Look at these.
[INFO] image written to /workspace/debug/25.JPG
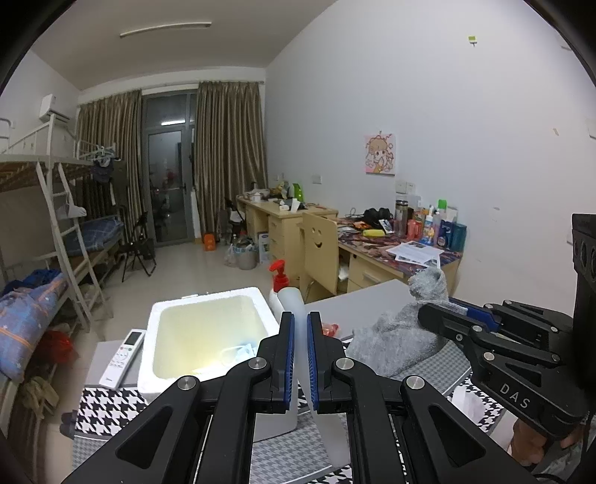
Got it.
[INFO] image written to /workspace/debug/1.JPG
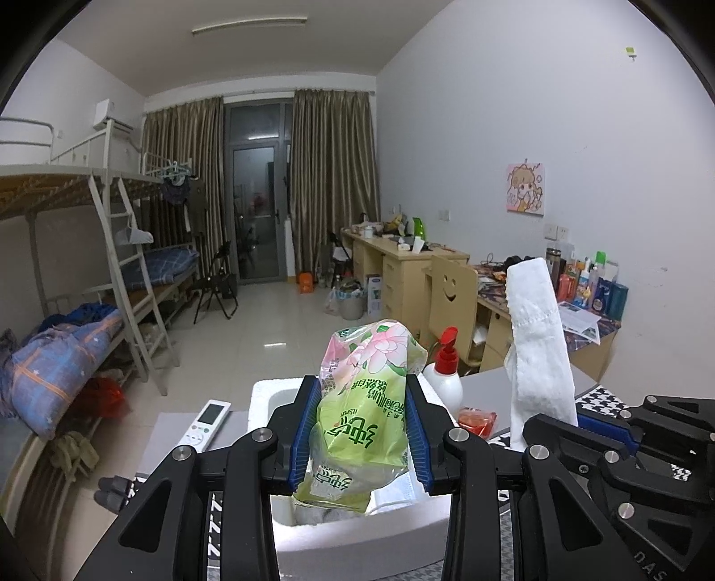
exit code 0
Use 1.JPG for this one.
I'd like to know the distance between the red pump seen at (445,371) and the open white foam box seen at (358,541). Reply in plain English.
That's roughly 0.22 m.
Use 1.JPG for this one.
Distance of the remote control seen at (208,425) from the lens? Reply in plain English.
The remote control seen at (208,425) sits about 0.37 m away.
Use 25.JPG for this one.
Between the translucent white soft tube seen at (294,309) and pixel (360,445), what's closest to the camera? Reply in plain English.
Pixel (360,445) is closest.
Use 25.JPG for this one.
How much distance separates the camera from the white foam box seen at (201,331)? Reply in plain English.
The depth is 0.33 m.
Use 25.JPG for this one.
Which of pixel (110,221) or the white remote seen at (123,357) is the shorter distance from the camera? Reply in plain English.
Going with the white remote seen at (123,357).
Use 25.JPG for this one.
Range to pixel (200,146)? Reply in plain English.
About 3.05 m.
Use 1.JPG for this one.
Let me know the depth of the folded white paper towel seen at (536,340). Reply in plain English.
Estimated at 0.11 m.
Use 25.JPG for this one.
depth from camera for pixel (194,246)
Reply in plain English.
It's about 3.43 m away.
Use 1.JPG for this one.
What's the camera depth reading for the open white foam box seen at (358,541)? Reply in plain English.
It's 0.12 m away.
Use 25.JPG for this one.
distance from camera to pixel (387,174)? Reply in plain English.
Around 1.46 m.
